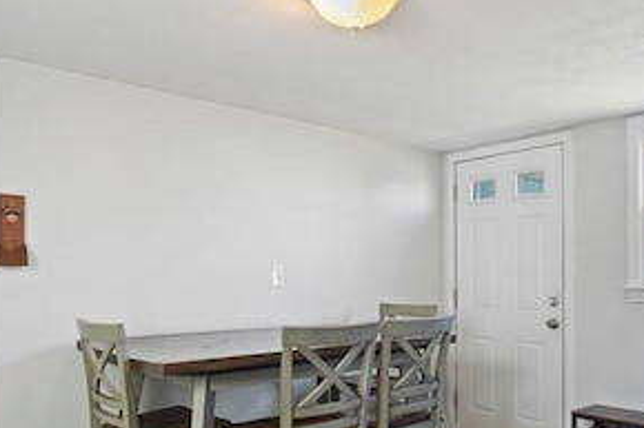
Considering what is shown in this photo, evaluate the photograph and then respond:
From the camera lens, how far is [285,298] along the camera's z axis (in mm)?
3573

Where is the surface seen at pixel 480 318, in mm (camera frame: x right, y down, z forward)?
(1117, 751, 4208)

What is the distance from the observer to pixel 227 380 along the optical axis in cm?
219

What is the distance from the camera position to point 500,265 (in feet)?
13.5

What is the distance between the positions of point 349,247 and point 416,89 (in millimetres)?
1211

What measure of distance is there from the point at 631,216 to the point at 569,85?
97 centimetres

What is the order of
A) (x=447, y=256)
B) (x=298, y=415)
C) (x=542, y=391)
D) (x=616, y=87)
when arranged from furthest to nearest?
(x=447, y=256), (x=542, y=391), (x=616, y=87), (x=298, y=415)

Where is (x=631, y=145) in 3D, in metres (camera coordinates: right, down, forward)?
(1.76, -0.37, 3.53)

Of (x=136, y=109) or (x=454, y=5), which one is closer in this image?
(x=454, y=5)

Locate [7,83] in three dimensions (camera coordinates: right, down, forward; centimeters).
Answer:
(-136, -55, 271)

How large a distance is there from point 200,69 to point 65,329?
134 cm

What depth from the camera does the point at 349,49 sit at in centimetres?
261

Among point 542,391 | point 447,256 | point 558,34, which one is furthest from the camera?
point 447,256

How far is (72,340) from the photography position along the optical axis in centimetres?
276

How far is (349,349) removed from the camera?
226 centimetres

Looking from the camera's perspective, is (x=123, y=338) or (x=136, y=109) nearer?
(x=123, y=338)

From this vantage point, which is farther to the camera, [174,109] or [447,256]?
[447,256]

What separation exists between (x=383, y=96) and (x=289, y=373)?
1.74 metres

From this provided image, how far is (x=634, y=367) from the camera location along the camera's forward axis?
11.2ft

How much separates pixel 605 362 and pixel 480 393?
2.98 ft

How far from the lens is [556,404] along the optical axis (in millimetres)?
3706

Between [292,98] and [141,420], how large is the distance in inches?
70.4

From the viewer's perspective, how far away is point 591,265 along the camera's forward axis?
144 inches
